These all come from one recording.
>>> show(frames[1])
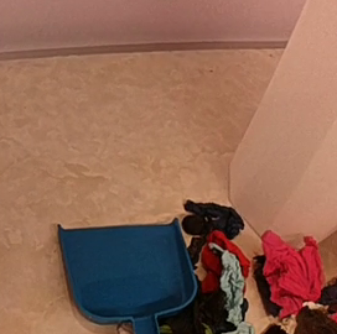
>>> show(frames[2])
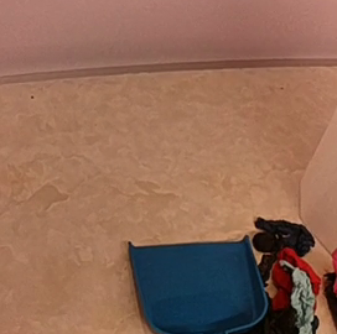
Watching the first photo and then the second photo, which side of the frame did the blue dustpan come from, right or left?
left

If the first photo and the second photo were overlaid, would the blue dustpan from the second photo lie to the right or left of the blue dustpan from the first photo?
right

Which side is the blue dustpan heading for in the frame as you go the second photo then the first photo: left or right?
left

